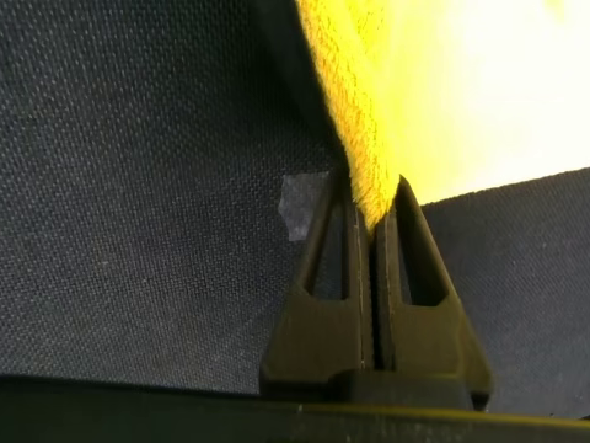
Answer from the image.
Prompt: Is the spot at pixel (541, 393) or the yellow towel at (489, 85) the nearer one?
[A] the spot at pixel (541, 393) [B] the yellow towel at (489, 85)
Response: [B] the yellow towel at (489, 85)

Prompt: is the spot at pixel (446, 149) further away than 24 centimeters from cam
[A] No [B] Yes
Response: [A] No

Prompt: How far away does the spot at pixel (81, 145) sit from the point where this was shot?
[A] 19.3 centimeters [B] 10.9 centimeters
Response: [B] 10.9 centimeters

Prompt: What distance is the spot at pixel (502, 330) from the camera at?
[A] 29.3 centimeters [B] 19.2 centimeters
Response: [B] 19.2 centimeters

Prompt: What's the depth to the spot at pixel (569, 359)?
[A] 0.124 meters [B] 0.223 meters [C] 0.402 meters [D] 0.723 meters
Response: [B] 0.223 meters

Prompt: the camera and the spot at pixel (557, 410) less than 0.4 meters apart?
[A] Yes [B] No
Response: [A] Yes

